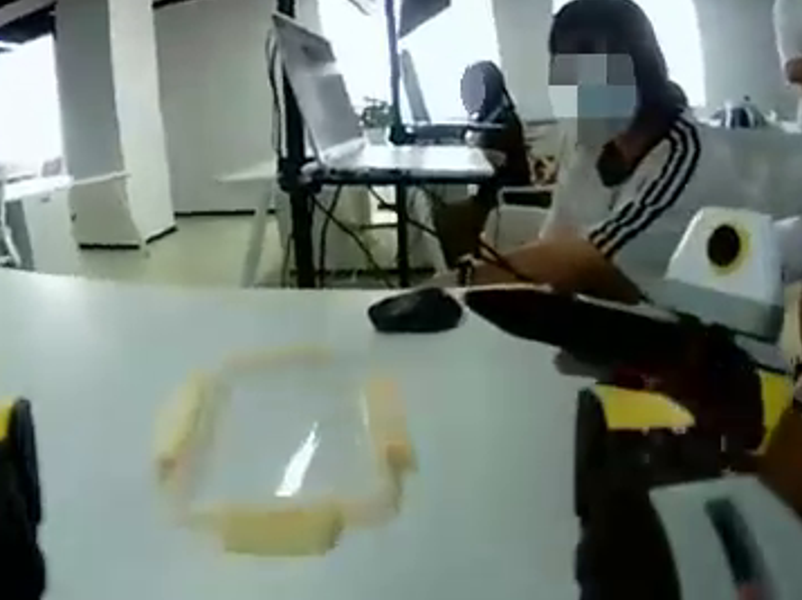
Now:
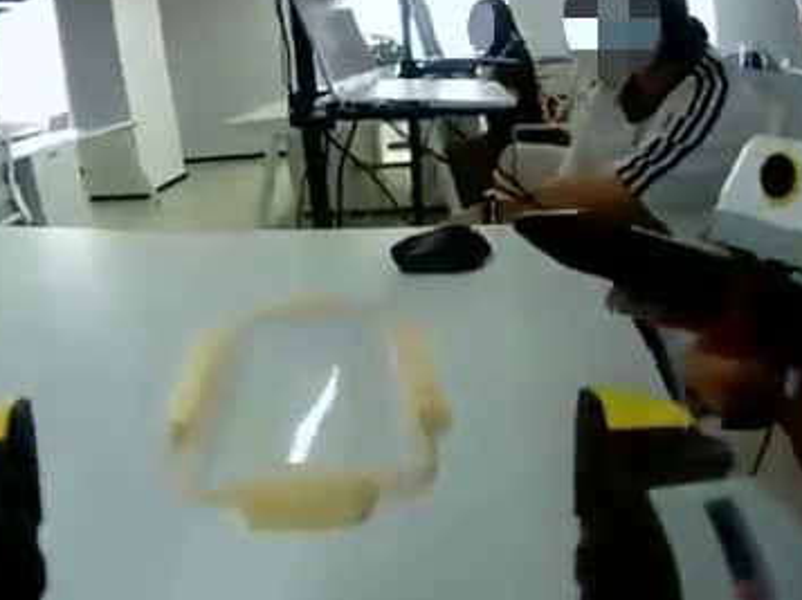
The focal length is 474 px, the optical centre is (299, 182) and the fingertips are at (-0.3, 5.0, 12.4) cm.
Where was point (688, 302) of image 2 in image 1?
[637, 362]
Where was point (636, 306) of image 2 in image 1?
[585, 368]
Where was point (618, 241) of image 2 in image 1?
[567, 310]
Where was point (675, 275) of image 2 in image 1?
[623, 338]
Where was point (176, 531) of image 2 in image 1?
[163, 553]
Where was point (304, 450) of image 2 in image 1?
[293, 486]
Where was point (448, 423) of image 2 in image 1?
[412, 463]
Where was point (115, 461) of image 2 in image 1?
[106, 488]
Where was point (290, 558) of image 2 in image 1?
[265, 577]
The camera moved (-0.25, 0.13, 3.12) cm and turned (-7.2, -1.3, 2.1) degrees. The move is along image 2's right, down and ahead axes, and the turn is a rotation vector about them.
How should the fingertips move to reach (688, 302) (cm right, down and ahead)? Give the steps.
Same point in image 1: (637, 362)
Lens distortion: too large to triangulate
Estimated depth ≈ 16.3 cm
Right of the camera ≈ 18.5 cm
Down from the camera ≈ 5.7 cm
Offset = (right, down, depth) - fingertips = (18.5, 5.7, 16.3) - (-0.3, 5.0, 12.4) = (18.8, 0.7, 3.9) cm
Between the fingers? no
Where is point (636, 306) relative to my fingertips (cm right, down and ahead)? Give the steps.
Same point in image 1: (585, 368)
Lens distortion: too large to triangulate
Estimated depth ≈ 17.7 cm
Right of the camera ≈ 16.0 cm
Down from the camera ≈ 5.9 cm
Offset = (right, down, depth) - fingertips = (16.0, 5.9, 17.7) - (-0.3, 5.0, 12.4) = (16.3, 0.9, 5.3) cm
Between the fingers? no
